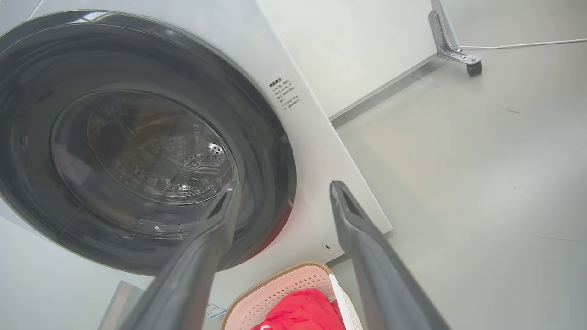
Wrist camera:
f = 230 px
From the viewpoint of this photo, pixel column 330, row 55 is 0.856 metres away.
Between pixel column 513, row 19 and pixel column 444, row 217, the greater distance from the camera belongs to pixel column 513, row 19.
The distance separating pixel column 513, row 19 and pixel column 330, row 55 is roughly 0.783 metres.
Relative to the camera, pixel column 471, row 241 sits at a depth of 0.472 metres.
